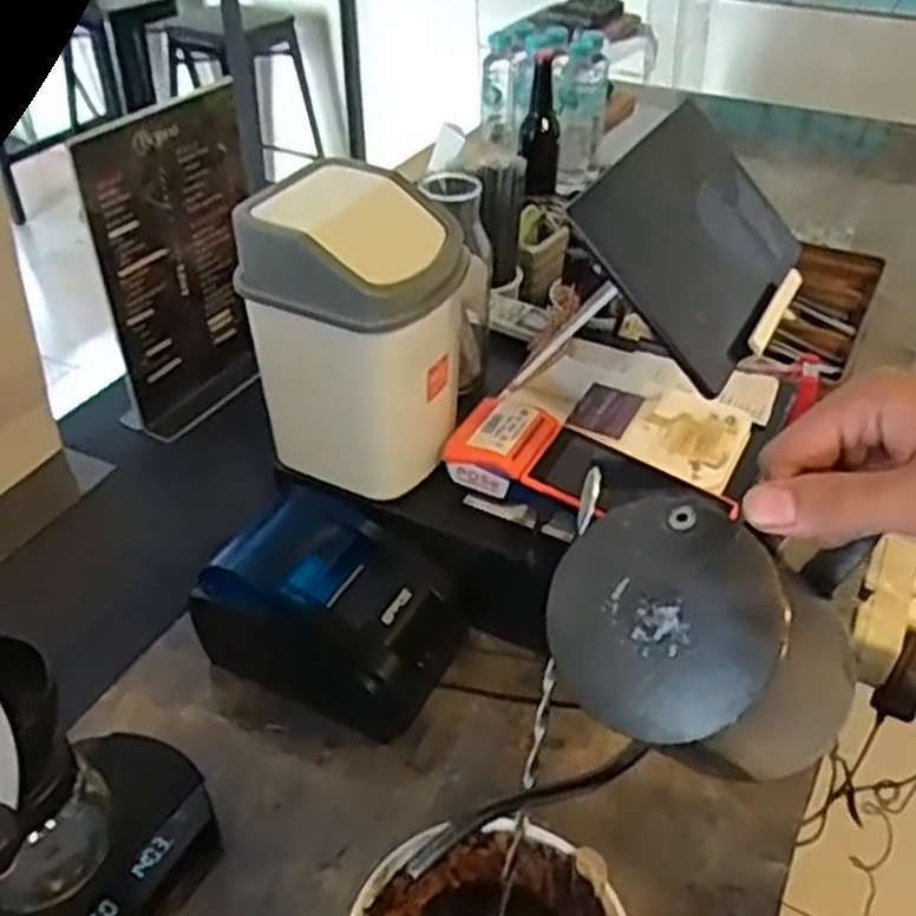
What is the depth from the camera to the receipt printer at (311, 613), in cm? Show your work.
Edges: (223, 547), (437, 684)
True size parallel to the image plane ≈ 19.8 cm
Size in the image = √((437 − 223)² + (684 − 547)²) = 254 px
Focal length ≈ 920 px
Depth = focal length × true size / size in the image = 920 × 19.8 / 254 = 71.7 cm
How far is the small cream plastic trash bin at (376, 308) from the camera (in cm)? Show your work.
Edges: (363, 162), (363, 497)
True size parallel to the image plane ≈ 25.8 cm
Size in the image = 497 − 162 = 335 px
Depth = focal length × true size / size in the image = 920 × 25.8 / 335 = 70.9 cm
